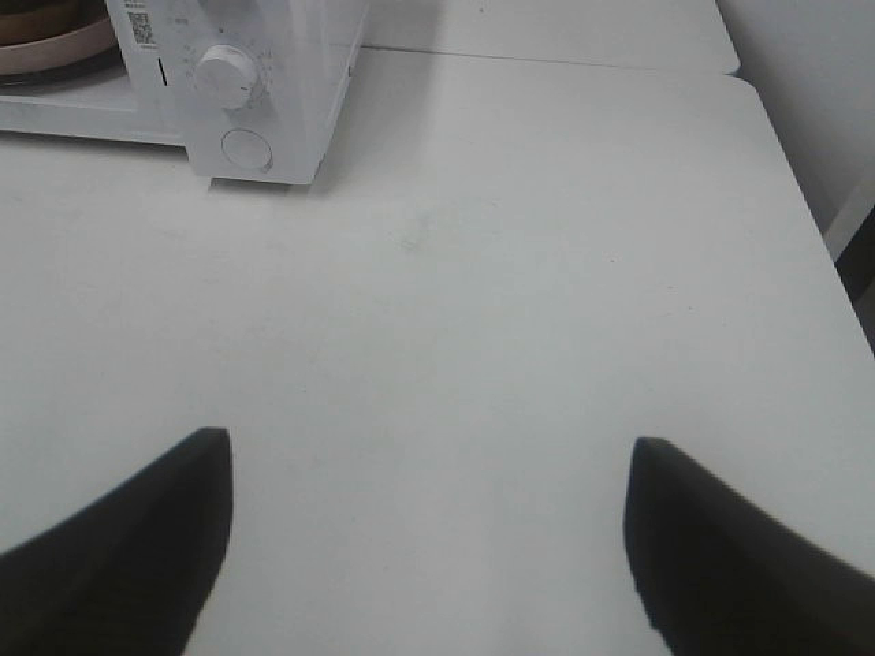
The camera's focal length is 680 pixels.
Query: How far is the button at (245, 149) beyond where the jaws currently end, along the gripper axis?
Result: 40.9 centimetres
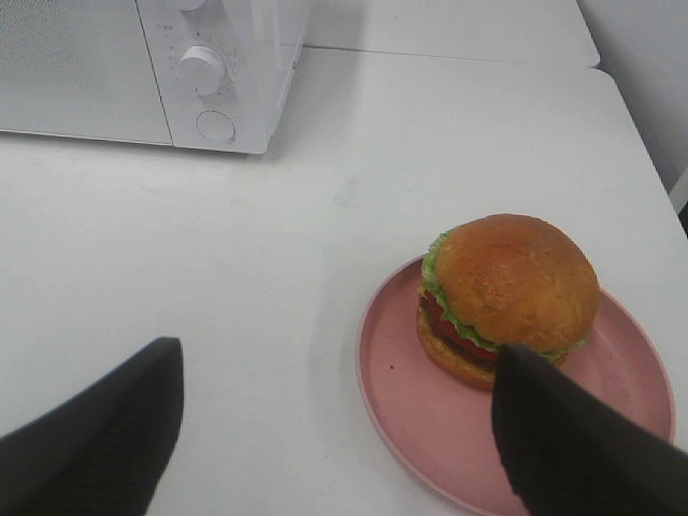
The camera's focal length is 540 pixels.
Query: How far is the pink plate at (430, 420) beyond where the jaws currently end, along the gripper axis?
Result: 18.7 centimetres
